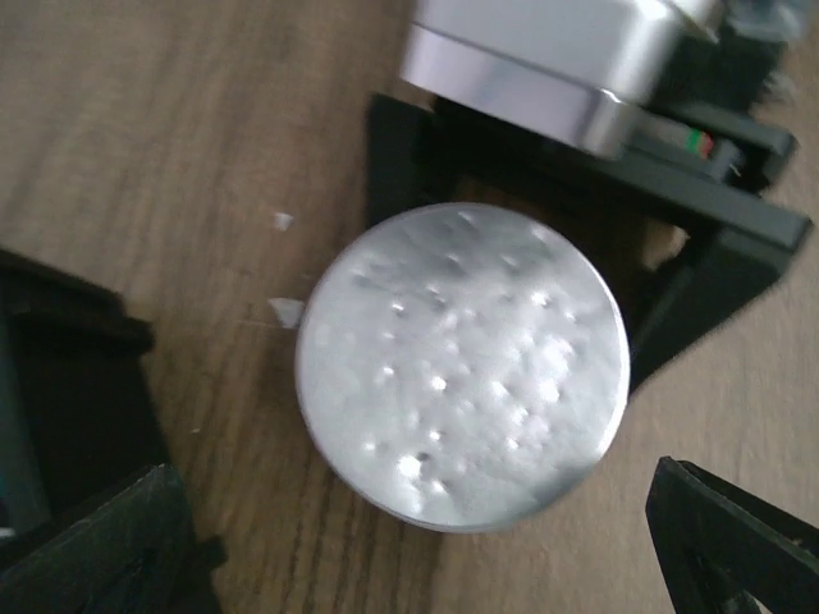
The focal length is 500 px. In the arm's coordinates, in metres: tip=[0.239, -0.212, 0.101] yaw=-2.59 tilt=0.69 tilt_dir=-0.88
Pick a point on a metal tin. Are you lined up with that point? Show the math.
Metal tin: pixel (462, 357)
Spot straight below the gripper: (428, 484)
Error right in the image ≈ 0.008 m
Error up in the image ≈ 0.029 m
Image right, in the arm's axes = (cos(yaw), sin(yaw)) = (cos(-2.59), sin(-2.59)) = (-0.852, -0.524)
Image up, in the arm's axes = (-sin(yaw), cos(yaw)) = (0.524, -0.852)
Move = error right × image right + error up × image up = 0.008 × (-0.852, -0.524) + 0.029 × (0.524, -0.852) = (0.008, -0.029) m
Target = tip + move = (0.239, -0.212) + (0.008, -0.029) = (0.247, -0.241) m
Length of the move = √(0.008² + (-0.029)²) = 0.030 m
Lined up (within 0.02 m)? 0.030 ≥ 0.02, so no
